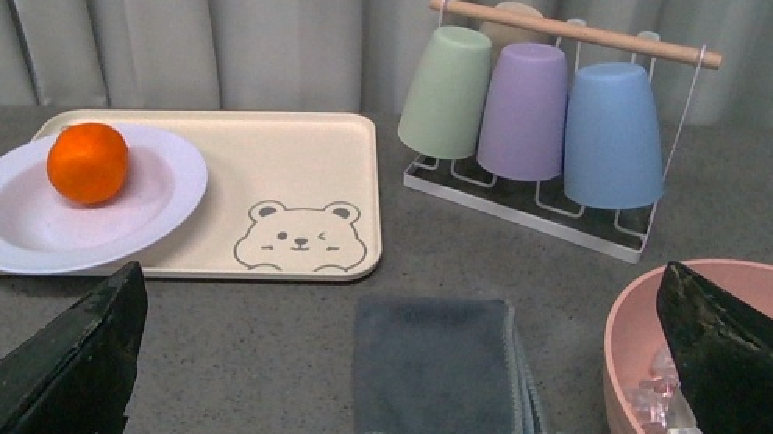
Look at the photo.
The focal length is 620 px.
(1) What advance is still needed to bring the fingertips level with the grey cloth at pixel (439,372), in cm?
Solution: Around 21.9 cm.
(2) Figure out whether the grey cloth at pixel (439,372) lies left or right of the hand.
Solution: Right.
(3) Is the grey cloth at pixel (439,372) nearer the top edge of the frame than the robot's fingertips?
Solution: No.
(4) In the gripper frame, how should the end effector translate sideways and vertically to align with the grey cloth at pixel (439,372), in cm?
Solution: 6.2 cm right, then 29.1 cm down.
